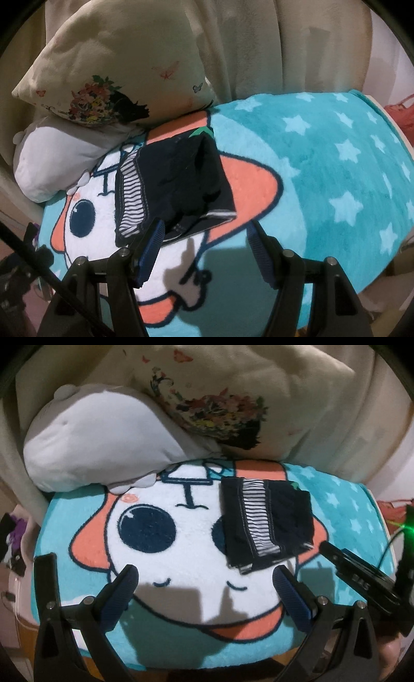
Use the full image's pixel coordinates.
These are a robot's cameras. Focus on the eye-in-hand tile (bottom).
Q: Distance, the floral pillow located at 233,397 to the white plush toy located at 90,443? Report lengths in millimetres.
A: Straight line: 232 millimetres.
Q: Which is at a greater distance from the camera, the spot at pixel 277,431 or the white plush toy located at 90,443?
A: That would be the spot at pixel 277,431.
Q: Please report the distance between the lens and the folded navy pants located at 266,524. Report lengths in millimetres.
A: Looks like 237 millimetres.
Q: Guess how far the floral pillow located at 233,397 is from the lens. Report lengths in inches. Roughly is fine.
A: About 7 inches.
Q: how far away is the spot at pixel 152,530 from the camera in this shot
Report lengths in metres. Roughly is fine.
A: It's about 0.25 metres away.
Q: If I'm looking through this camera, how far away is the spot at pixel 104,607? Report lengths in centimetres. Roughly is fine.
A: It's roughly 6 centimetres from the lens.
